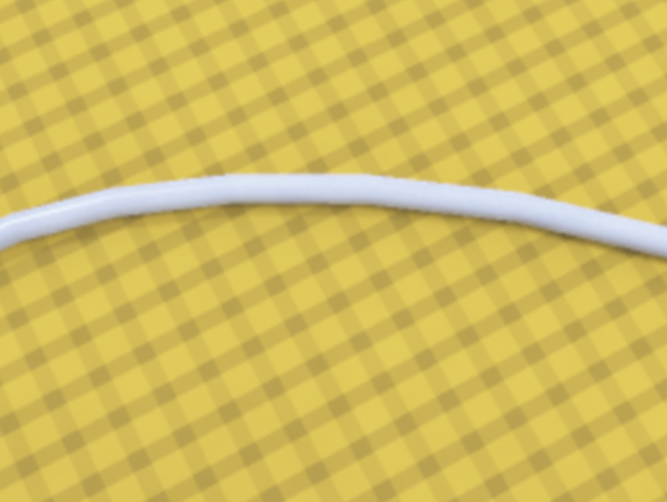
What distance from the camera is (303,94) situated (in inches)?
11.48

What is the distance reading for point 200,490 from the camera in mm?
265

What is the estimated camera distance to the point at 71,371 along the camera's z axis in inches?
10.88

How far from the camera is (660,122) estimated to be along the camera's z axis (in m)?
0.28

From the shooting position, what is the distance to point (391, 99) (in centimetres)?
28.9

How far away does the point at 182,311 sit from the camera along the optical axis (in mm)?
278
